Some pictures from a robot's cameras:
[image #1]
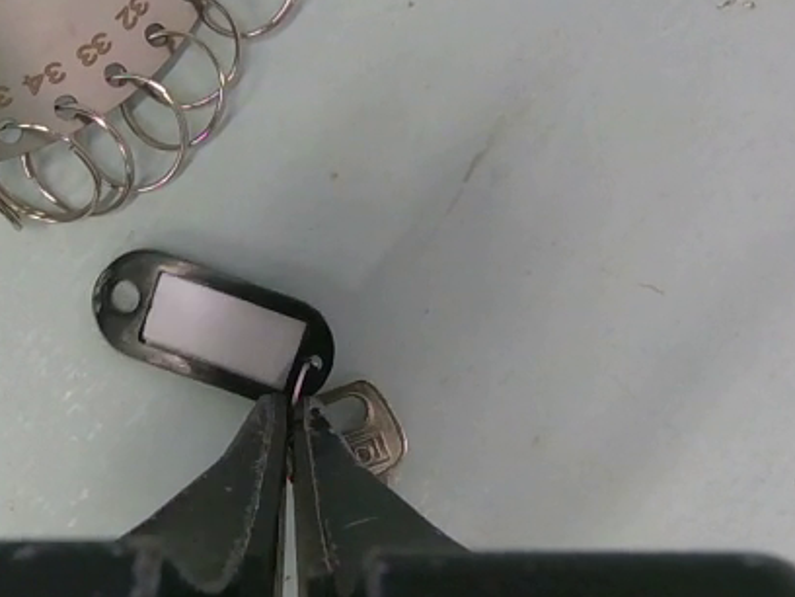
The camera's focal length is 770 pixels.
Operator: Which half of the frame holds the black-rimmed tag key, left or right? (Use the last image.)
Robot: left
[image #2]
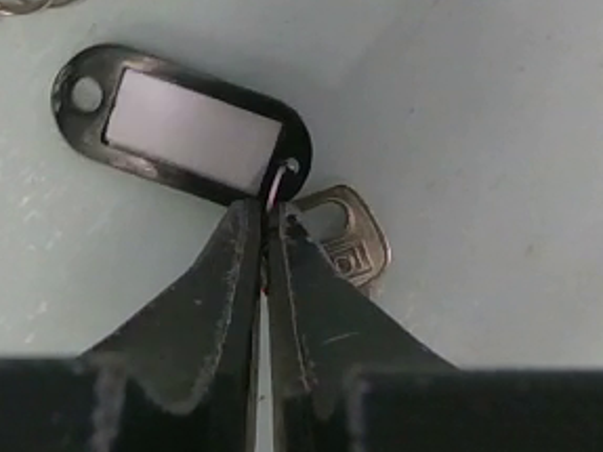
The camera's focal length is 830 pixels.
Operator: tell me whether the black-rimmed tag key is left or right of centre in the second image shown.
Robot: left
